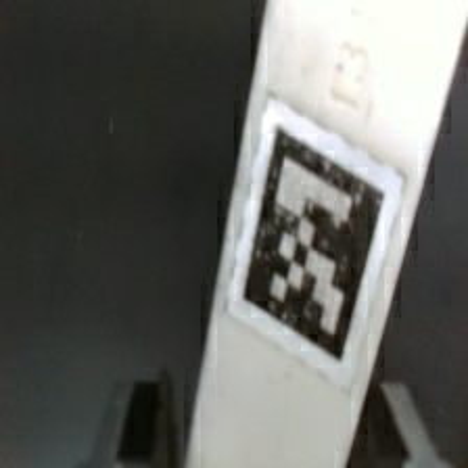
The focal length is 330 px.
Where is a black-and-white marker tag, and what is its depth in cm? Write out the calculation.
Position in the image: (318, 216)
Opposite edges: (244, 225), (381, 261)
Apparent size = √((381 - 244)² + (261 - 225)²) = 142 px
Actual size ≈ 2.5 cm
Depth = focal length · actual size / apparent size = 330 · 2.5 / 142 = 5.8 cm
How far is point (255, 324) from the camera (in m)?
0.06
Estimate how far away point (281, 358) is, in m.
0.07
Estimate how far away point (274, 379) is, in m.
0.07
